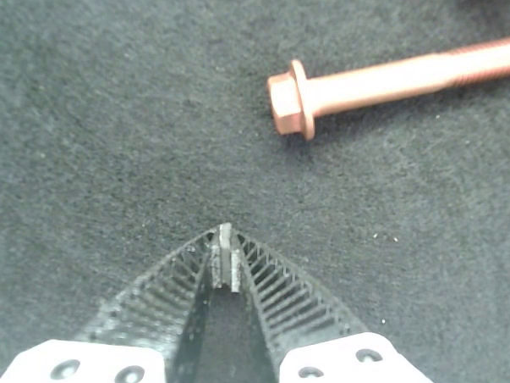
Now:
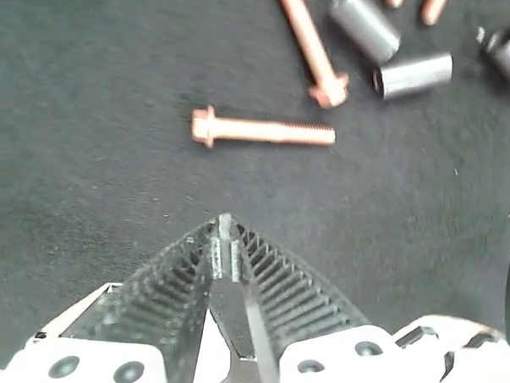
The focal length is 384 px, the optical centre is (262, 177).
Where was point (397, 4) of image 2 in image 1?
out of view
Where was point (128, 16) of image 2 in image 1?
out of view
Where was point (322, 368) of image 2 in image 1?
on the gripper
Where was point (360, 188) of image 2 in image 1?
out of view
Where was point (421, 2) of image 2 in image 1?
out of view
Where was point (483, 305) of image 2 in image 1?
out of view
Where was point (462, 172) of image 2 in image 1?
out of view
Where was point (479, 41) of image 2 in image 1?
out of view
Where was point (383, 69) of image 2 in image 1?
out of view
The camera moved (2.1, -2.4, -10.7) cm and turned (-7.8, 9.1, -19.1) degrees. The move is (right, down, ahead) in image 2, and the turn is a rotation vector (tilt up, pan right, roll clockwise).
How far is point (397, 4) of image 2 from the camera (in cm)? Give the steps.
Same point in image 1: out of view, so can't triangulate
Depth ≈ 16.9 cm
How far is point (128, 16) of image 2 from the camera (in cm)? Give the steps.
Same point in image 1: out of view, so can't triangulate
Depth ≈ 17.6 cm
